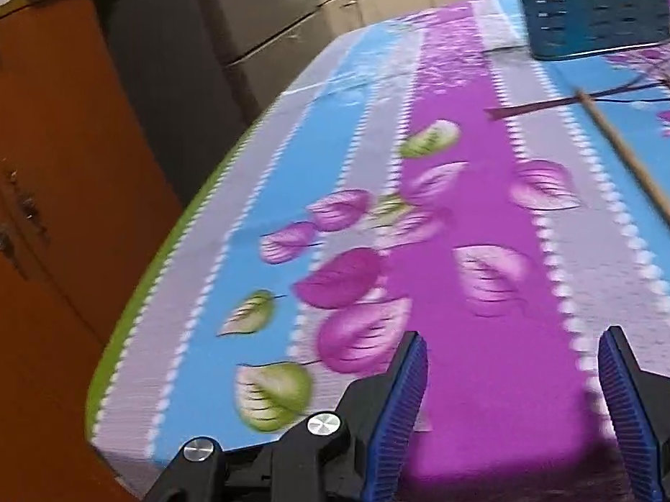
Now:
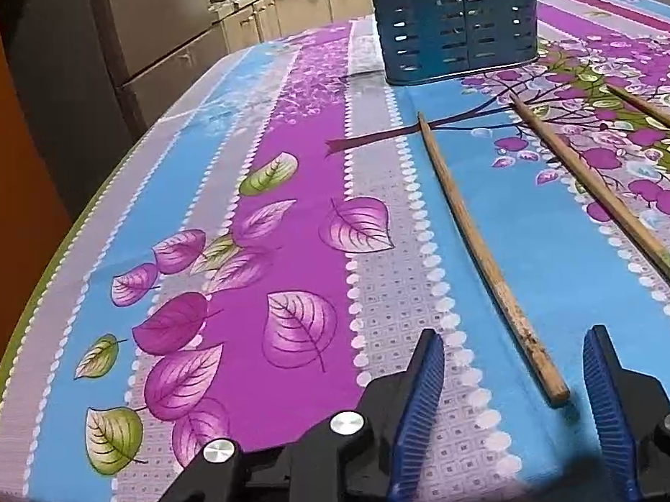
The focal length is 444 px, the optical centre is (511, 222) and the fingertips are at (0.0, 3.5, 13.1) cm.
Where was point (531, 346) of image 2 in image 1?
out of view
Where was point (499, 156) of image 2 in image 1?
[664, 127]
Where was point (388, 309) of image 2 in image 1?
[586, 261]
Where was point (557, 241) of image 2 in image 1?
out of view
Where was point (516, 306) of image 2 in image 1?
out of view
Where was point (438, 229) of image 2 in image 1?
[623, 189]
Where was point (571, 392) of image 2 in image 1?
out of view
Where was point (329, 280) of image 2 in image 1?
[520, 234]
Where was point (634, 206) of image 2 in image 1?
out of view
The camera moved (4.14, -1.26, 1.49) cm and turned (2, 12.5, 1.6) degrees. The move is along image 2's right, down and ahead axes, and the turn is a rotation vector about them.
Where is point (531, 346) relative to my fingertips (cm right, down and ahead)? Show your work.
Match in image 1: out of view, so can't triangulate
Depth ≈ 14.6 cm
Right of the camera = (x − centre x) × depth ÷ focal length = (531 − 511) × 14.6 ÷ 444 = 0.7 cm
Down from the camera = (y − centre y) × depth ÷ focal length = (346 − 222) × 14.6 ÷ 444 = 4.1 cm
From the fingertips = (right, down, depth) − fingertips = (0.7, 4.1, 14.6) − (0.0, 3.5, 13.1) = (0.7, 0.6, 1.5) cm
Between the fingers? maybe
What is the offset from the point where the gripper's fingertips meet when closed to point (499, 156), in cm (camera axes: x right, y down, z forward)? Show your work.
Match in image 1: (664, 127)
Lens distortion: too large to triangulate
Depth ≈ 26.0 cm
Right of the camera = (x − centre x) × depth ÷ focal length = (499 − 511) × 26.0 ÷ 444 = -0.7 cm
Down from the camera = (y − centre y) × depth ÷ focal length = (156 − 222) × 26.0 ÷ 444 = -3.9 cm
From the fingertips = (right, down, depth) − fingertips = (-0.7, -3.9, 26.0) − (0.0, 3.5, 13.1) = (-0.7, -7.4, 12.9) cm
Between the fingers? no
